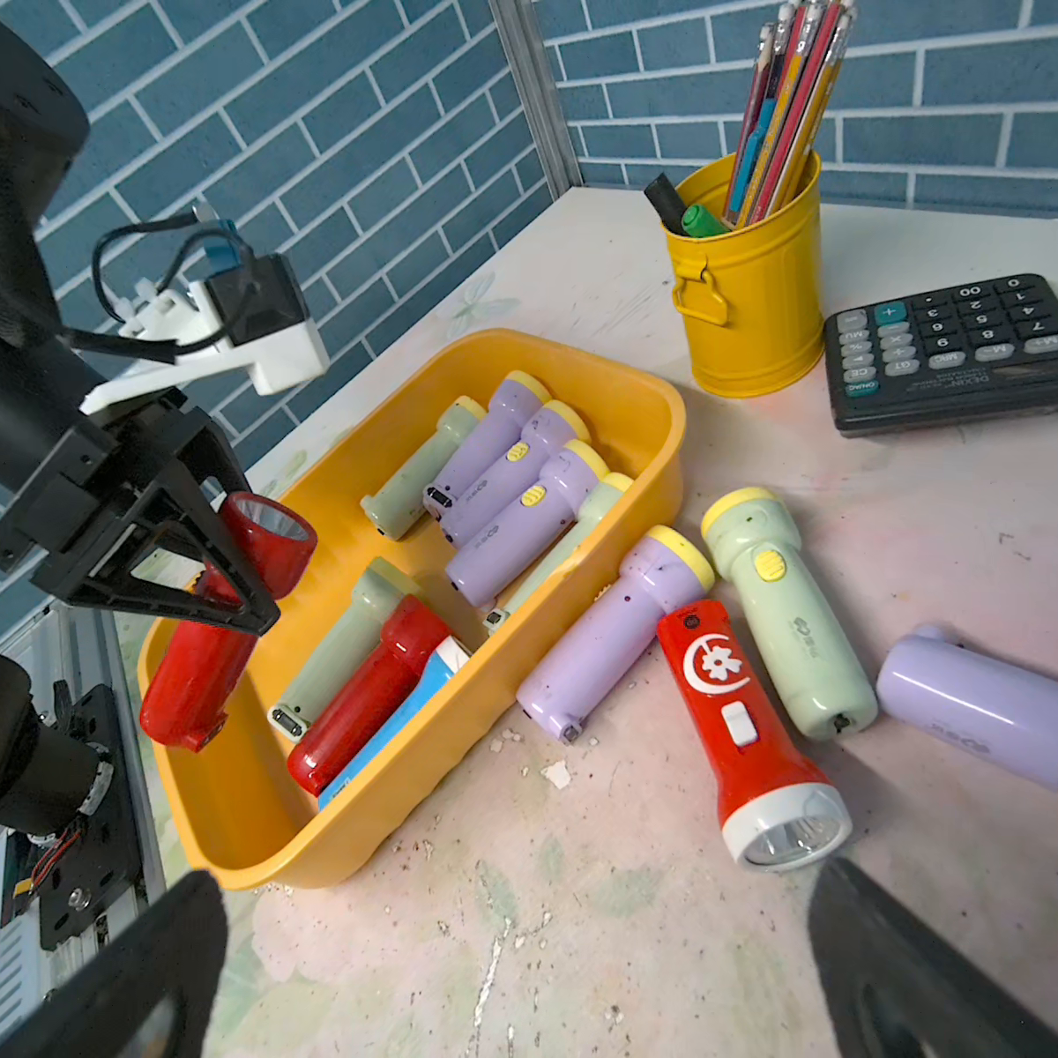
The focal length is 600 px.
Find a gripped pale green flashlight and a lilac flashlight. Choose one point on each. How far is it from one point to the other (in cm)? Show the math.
Gripped pale green flashlight: at (819, 677), depth ≈ 26.1 cm
Lilac flashlight: at (666, 578), depth ≈ 31.7 cm
Gap across the image ≈ 6.4 cm
Depth gap = 31.7 − 26.1 = 5.6 cm
Total distance = √(gap across the image² + depth gap²) = √(6.4² + 5.6²) = 8.5 cm
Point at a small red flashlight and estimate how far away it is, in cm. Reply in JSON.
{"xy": [784, 817], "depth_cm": 22.8}
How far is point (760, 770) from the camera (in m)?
0.244
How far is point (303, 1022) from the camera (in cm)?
30.0
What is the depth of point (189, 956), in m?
0.085
